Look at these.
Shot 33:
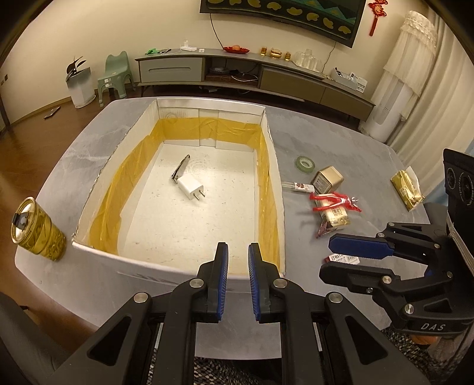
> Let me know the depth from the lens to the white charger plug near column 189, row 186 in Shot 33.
30.5 cm.
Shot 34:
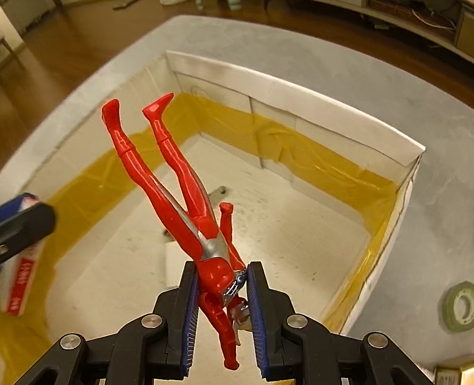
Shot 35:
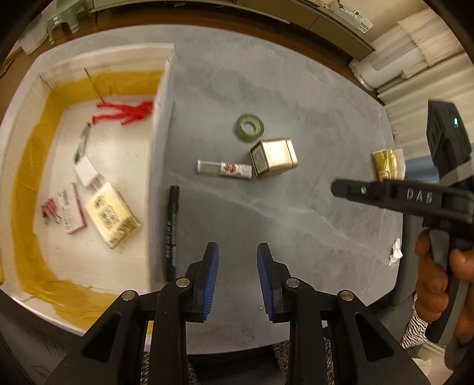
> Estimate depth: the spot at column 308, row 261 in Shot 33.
27.4 cm.
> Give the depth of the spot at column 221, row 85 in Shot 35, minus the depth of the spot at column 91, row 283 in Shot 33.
8.7 cm.
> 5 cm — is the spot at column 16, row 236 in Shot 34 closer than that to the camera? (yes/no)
No.
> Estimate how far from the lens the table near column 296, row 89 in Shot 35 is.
33.3 cm.
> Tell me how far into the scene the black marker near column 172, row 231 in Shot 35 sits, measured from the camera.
23.3 cm.
